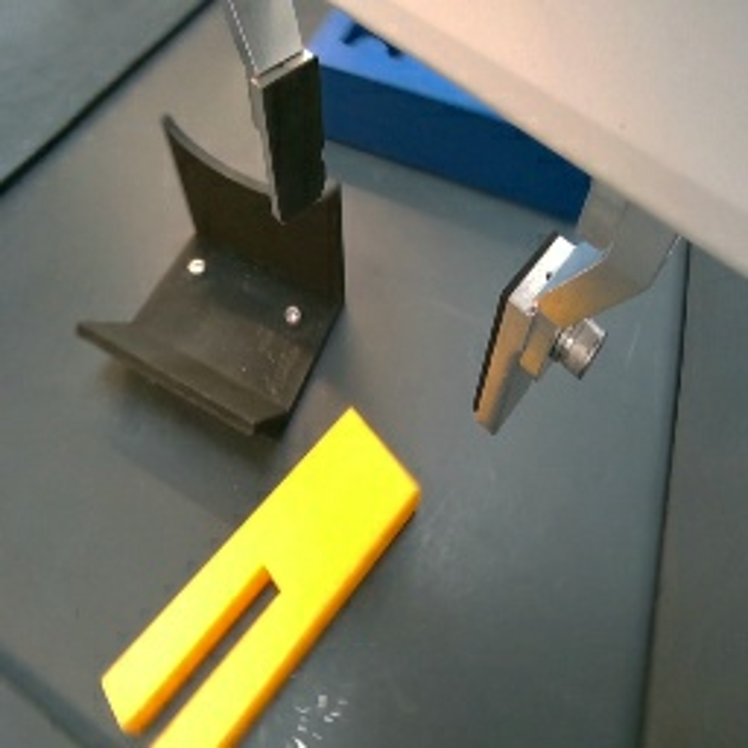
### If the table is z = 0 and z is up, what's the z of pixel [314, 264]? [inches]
1.0 inches

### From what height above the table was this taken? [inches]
9.4 inches

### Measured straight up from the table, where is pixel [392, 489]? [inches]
0.8 inches

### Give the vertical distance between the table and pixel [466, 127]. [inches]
1.5 inches

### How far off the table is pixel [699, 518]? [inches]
0.8 inches

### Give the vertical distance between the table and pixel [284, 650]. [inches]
0.8 inches

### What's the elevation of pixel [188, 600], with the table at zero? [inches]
0.8 inches

